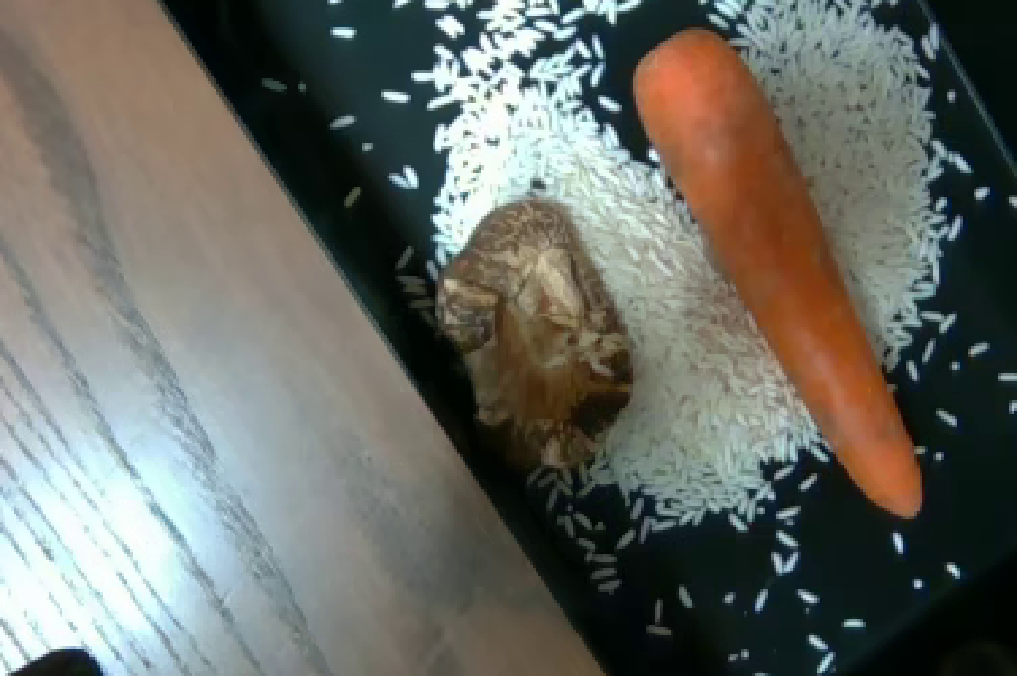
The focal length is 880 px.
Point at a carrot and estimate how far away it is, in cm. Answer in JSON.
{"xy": [710, 114], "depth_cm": 20.8}
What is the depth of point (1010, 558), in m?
0.255
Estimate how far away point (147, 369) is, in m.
0.223
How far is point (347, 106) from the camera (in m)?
0.223
